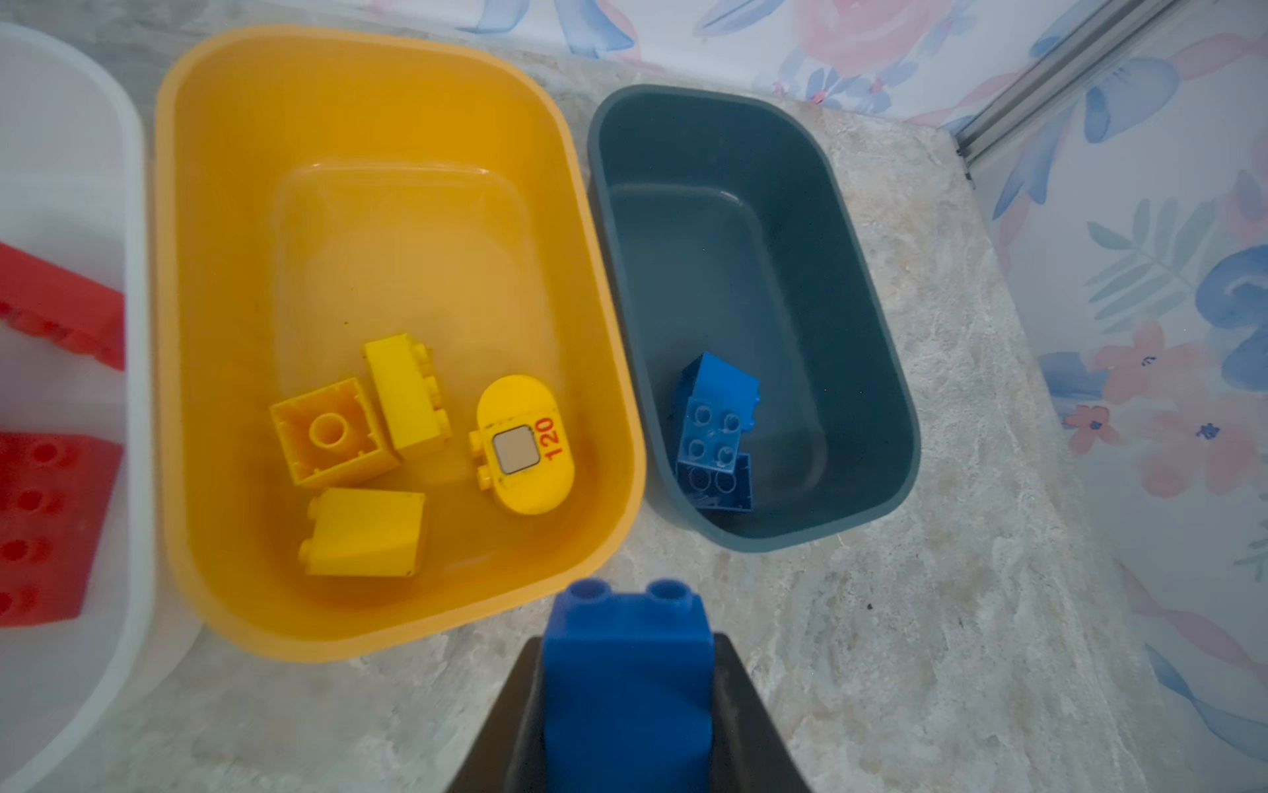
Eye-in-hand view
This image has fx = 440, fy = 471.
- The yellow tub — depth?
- ~24.9 centimeters
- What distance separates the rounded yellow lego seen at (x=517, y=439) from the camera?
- ~20.8 centimeters
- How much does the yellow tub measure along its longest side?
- ~24.4 centimeters
